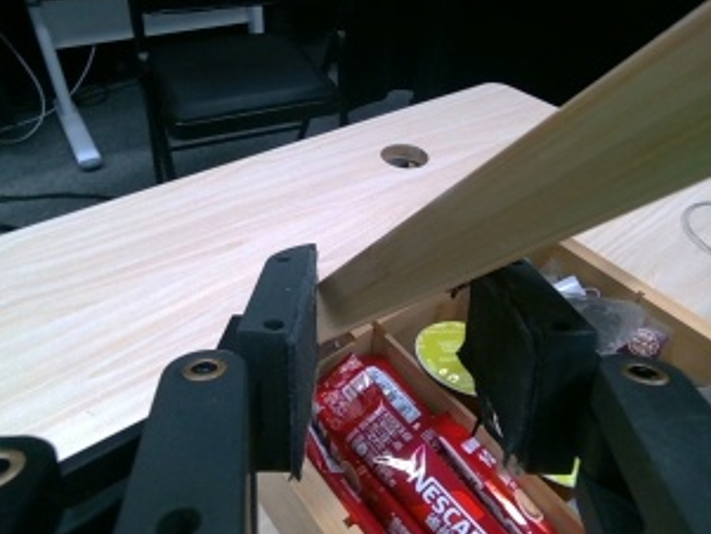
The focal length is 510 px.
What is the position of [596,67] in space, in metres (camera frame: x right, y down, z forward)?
(0.555, -0.461, 1.179)

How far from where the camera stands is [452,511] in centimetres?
18.6

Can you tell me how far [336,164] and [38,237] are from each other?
0.270m

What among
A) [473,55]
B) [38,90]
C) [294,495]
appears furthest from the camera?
[38,90]

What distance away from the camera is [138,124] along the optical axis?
184.7cm

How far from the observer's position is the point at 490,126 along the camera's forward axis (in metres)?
0.601

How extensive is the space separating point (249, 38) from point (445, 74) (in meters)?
0.630

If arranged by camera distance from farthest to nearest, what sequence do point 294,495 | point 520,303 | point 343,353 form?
point 343,353 → point 294,495 → point 520,303

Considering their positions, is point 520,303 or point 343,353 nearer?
point 520,303

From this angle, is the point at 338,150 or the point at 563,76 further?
the point at 563,76

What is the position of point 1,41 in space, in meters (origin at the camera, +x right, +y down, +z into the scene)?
(-1.166, -0.742, 1.661)

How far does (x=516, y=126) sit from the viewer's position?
1.985ft

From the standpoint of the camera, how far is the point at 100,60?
1.988 metres

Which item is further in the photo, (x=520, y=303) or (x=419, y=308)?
(x=419, y=308)

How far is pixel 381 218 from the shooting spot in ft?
1.480

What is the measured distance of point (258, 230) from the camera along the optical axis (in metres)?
0.430

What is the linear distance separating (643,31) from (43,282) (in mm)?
1189

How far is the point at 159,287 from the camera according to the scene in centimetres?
37.3

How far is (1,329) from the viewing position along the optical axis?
334 mm

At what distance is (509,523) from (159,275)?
0.294 m

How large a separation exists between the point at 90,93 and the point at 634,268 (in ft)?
6.889

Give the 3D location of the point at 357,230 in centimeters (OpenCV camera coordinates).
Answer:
(0.2, -3.1, 43.8)

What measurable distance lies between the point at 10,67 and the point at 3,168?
41.1 cm
